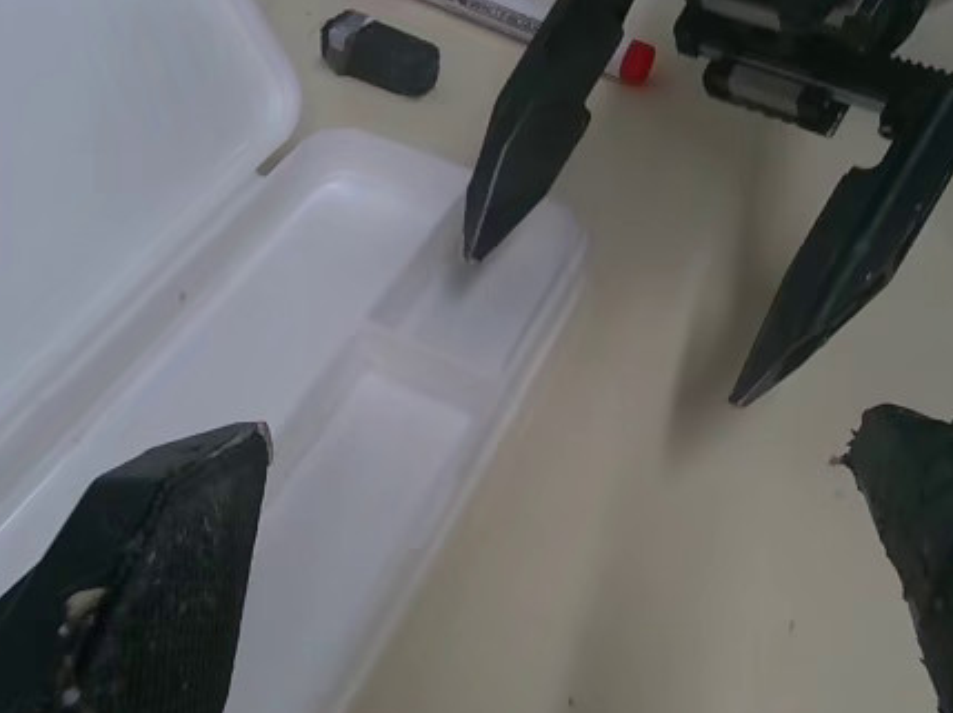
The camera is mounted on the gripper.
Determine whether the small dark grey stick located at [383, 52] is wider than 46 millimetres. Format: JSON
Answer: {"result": false}
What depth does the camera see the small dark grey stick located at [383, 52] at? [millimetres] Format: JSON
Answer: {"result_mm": 282}
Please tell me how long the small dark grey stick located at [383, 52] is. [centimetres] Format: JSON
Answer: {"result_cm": 4.1}
